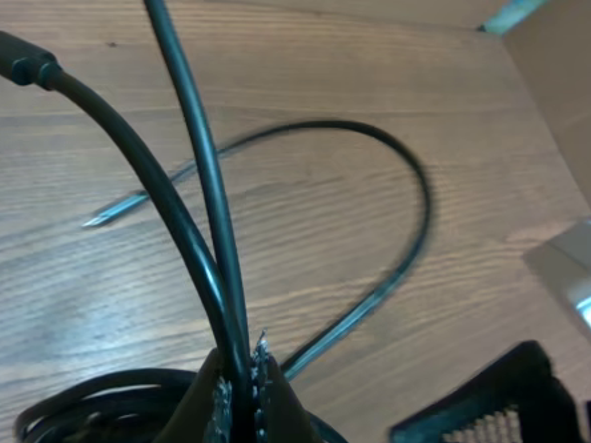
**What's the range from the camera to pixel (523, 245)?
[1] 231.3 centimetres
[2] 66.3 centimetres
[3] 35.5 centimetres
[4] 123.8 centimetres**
2

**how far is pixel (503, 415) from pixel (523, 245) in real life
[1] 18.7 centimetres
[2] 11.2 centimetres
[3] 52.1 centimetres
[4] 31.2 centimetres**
3

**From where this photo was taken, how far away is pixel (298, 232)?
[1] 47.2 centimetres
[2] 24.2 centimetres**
1

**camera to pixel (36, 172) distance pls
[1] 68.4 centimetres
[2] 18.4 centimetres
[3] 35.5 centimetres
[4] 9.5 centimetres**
3

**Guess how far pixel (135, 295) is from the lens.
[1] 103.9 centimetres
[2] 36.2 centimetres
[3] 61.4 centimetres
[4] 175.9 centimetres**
2

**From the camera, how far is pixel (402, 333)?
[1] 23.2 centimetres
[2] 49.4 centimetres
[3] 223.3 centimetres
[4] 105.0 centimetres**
2

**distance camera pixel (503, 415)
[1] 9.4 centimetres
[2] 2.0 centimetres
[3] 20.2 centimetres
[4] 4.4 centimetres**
3

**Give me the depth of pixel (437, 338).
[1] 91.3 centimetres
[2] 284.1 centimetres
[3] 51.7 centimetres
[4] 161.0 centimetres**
3

